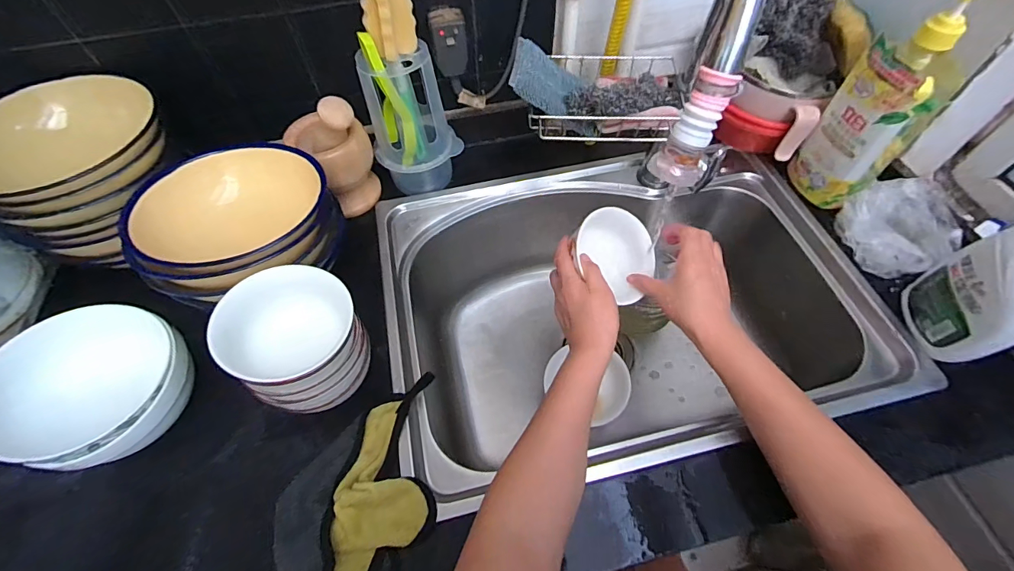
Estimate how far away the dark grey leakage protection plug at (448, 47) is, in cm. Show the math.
Edges: (443, 6), (456, 77)
Physical span ≈ 9.0 cm
Span in pixels = √((456 - 443)² + (77 - 6)²) = 72 px
Focal length ≈ 430 px
Distance = focal length · physical span / span in pixels = 430 · 9.0 / 72 = 53.8 cm
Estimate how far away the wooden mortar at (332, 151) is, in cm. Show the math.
Edges: (297, 119), (372, 208)
Physical span ≈ 15.3 cm
Span in pixels = √((372 - 297)² + (208 - 119)²) = 116 px
Distance = focal length · physical span / span in pixels = 430 · 15.3 / 116 = 56.7 cm
